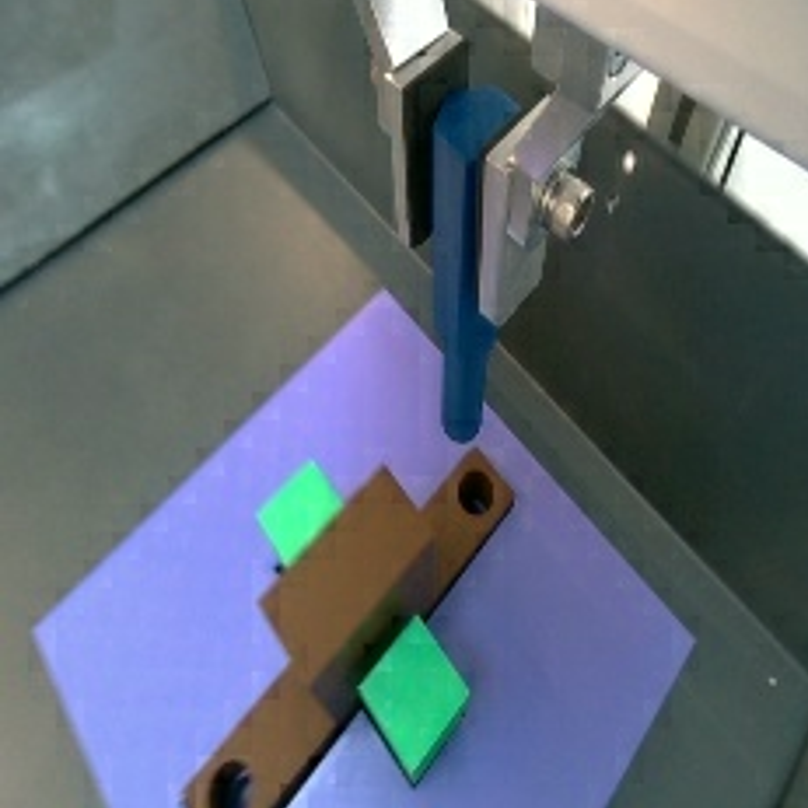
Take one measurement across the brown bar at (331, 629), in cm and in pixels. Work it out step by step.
Actual span ≈ 4.8 cm
Edge pixels: (275, 587), (372, 661)
Span in pixels = √((372 − 275)² + (661 − 587)²) = 122 px
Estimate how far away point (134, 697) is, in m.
0.25
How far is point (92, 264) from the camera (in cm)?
42.2
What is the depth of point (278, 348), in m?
0.39
